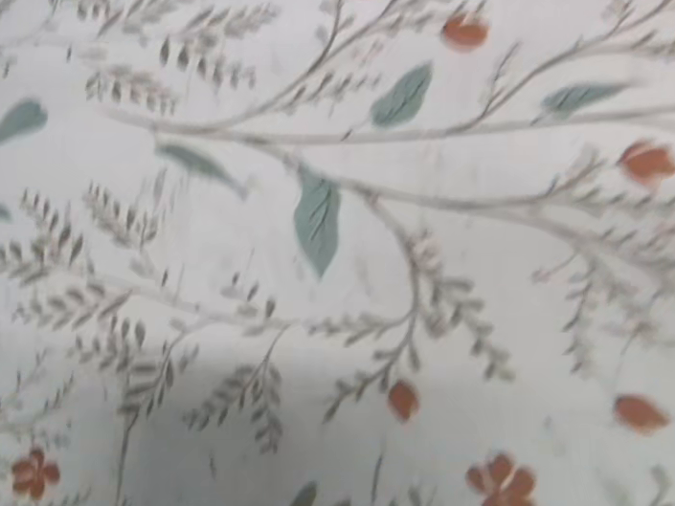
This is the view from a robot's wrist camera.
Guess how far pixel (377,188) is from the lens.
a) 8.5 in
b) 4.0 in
a) 8.5 in
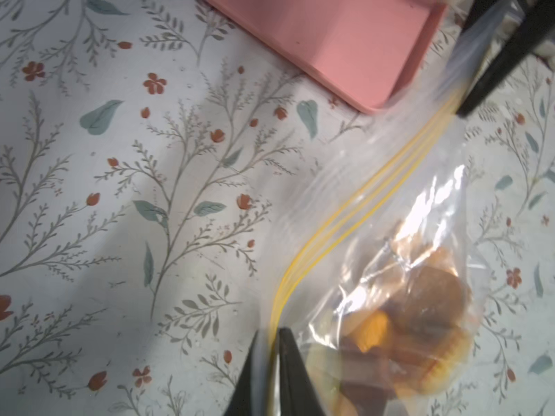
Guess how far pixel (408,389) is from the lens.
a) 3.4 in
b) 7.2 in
b) 7.2 in
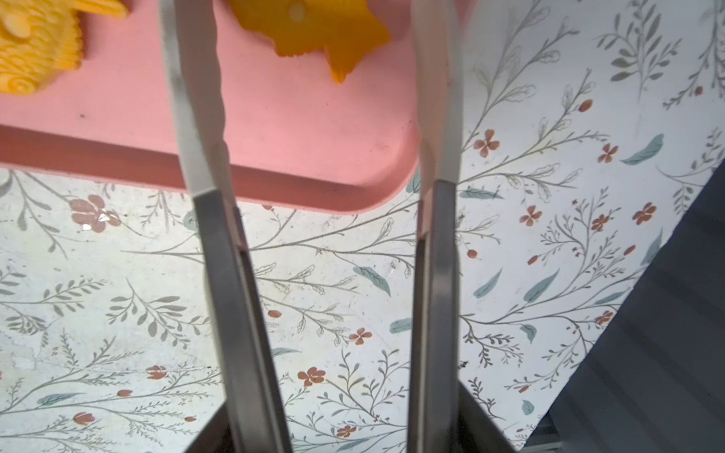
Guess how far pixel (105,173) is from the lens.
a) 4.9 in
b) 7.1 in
a) 4.9 in
